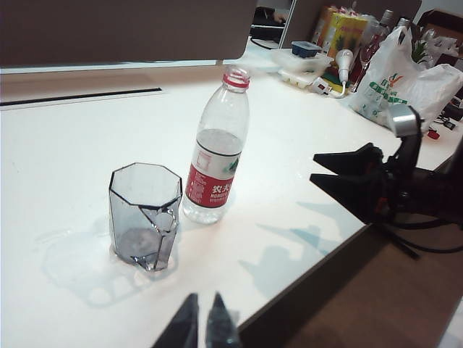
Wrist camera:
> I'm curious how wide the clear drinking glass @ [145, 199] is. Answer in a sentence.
For the clear drinking glass @ [145, 199], the width is 74 millimeters.
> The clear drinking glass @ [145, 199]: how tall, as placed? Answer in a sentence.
As it sits, the clear drinking glass @ [145, 199] is 104 millimeters tall.
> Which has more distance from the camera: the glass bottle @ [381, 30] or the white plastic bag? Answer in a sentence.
Of the white plastic bag and the glass bottle @ [381, 30], the one farther from the camera is the glass bottle.
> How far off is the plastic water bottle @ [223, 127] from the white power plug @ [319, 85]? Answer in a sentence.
The white power plug @ [319, 85] and the plastic water bottle @ [223, 127] sit about 803 millimeters from each other.
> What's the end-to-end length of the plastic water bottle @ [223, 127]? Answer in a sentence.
Measured end to end, the plastic water bottle @ [223, 127] is approximately 222 millimeters.
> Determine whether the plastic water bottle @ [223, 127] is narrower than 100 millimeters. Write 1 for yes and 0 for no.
1
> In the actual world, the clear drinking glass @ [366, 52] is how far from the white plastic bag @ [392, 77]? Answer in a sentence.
A straight line from the clear drinking glass @ [366, 52] to the white plastic bag @ [392, 77] would be 370 millimeters long.
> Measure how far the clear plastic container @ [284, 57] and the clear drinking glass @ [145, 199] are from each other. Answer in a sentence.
As the crow flies, the clear plastic container @ [284, 57] to the clear drinking glass @ [145, 199] is 881 millimeters.
